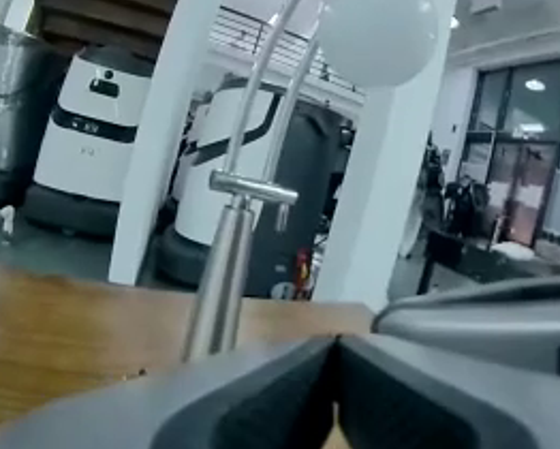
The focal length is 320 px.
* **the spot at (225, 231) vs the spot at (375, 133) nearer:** The spot at (225, 231)
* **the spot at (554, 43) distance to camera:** 3.633 metres
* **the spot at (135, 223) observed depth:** 1.165 metres
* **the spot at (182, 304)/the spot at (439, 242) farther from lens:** The spot at (439, 242)
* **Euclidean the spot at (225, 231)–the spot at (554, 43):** 6.395 metres
